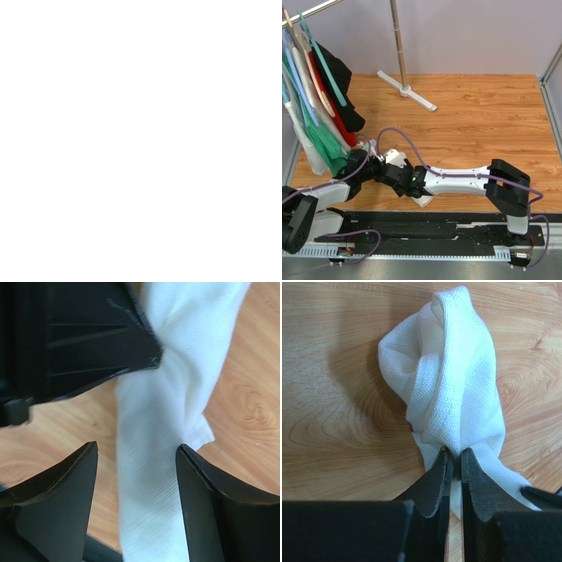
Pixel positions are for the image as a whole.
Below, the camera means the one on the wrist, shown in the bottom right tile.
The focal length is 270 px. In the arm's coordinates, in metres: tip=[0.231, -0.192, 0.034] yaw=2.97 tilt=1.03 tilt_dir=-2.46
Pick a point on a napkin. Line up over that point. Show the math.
Napkin: at (456, 376)
Where the gripper would land: (422, 445)
Offset right in the image ≈ -0.013 m, after correcting for the viewing angle (in raw pixels, the point is right of the landing spot)
Offset up in the image ≈ 0.043 m
Image right, in the arm's axes = (cos(yaw), sin(yaw)) = (cos(2.97), sin(2.97)) = (-0.985, 0.171)
Image up, in the arm's axes = (-sin(yaw), cos(yaw)) = (-0.171, -0.985)
Move = offset right × image right + offset up × image up = -0.013 × (-0.985, 0.171) + 0.043 × (-0.171, -0.985) = (0.005, -0.045) m
Target = tip + move = (0.231, -0.192) + (0.005, -0.045) = (0.236, -0.237) m
Distance to move = √(0.005² + (-0.045)²) = 0.045 m
Lined up before moving (within 0.02 m)? 0.045 ≥ 0.02, so no
